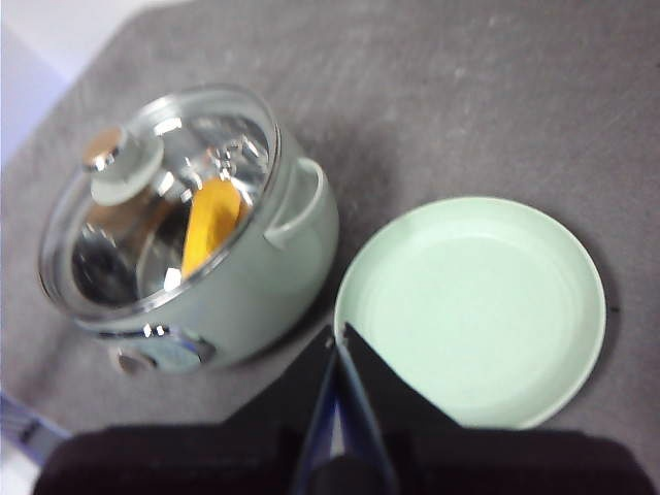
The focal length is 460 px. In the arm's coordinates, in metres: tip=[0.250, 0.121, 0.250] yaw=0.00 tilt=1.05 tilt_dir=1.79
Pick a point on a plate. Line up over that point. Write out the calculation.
Plate: pixel (475, 294)
Where the gripper would land: (457, 486)
Gap right in the image ≈ 0.036 m
Gap up in the image ≈ 0.136 m
Image right, in the arm's axes = (cos(yaw), sin(yaw)) = (cos(0.00), sin(0.00)) = (1.000, 0.000)
Image up, in the arm's axes = (-sin(yaw), cos(yaw)) = (0.000, 1.000)
Move = gap right · image right + gap up · image up = 0.036 · (1.000, 0.000) + 0.136 · (0.000, 1.000) = (0.036, 0.136) m
Target = tip + move = (0.250, 0.121) + (0.036, 0.136) = (0.286, 0.257) m
Length of the move = √(0.036² + 0.136²) = 0.141 m
Already lined up (within 0.02 m)? 0.141 ≥ 0.02, so no
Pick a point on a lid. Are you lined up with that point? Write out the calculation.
Lid: pixel (168, 185)
Where the gripper would land: (457, 486)
Gap right in the image ≈ -0.243 m
Gap up in the image ≈ 0.277 m
Image right, in the arm's axes = (cos(yaw), sin(yaw)) = (cos(0.00), sin(0.00)) = (1.000, 0.000)
Image up, in the arm's axes = (-sin(yaw), cos(yaw)) = (0.000, 1.000)
Move = gap right · image right + gap up · image up = -0.243 · (1.000, 0.000) + 0.277 · (0.000, 1.000) = (-0.243, 0.277) m
Target = tip + move = (0.250, 0.121) + (-0.243, 0.277) = (0.007, 0.398) m
Length of the move = √((-0.243)² + 0.277²) = 0.368 m
Lined up (within 0.02 m)? 0.368 ≥ 0.02, so no
